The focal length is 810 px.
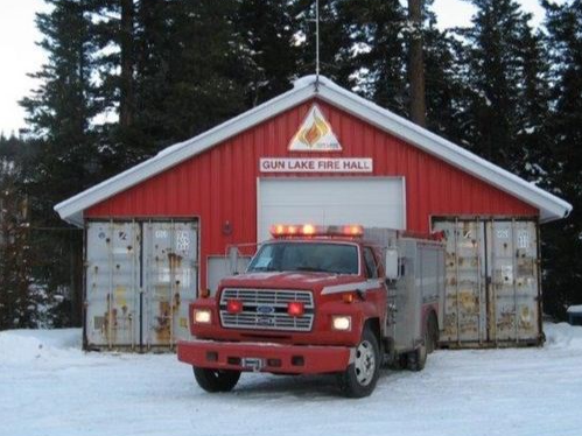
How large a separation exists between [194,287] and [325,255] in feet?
22.8

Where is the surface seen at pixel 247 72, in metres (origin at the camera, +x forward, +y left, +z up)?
(35.00, 1.85, 6.24)

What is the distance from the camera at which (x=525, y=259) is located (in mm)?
17919

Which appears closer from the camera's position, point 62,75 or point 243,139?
point 243,139

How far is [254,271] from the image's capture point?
1154 cm

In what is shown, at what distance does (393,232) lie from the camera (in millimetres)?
12383

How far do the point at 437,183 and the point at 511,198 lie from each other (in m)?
1.65

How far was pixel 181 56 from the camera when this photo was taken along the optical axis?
32.2 m

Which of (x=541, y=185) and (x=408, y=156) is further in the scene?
(x=541, y=185)

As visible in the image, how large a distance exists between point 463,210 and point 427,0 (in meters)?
24.9

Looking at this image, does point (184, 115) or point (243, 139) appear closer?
point (243, 139)

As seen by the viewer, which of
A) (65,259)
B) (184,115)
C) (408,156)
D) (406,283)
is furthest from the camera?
(65,259)

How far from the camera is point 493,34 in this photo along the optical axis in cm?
3909

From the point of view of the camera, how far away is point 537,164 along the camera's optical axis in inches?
1365

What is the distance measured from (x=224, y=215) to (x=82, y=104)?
17.1 m

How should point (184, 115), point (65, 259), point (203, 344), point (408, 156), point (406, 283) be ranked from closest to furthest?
point (203, 344)
point (406, 283)
point (408, 156)
point (184, 115)
point (65, 259)

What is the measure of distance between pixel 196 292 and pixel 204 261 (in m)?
0.69

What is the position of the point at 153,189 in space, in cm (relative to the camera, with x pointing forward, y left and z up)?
(1804, 304, 63)

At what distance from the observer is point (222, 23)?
108ft

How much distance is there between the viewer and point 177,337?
58.3ft

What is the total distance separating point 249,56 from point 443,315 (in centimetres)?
2137

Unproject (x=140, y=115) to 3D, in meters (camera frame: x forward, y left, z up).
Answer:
(31.02, 5.72, 3.88)

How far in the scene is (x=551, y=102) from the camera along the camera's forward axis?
111 feet
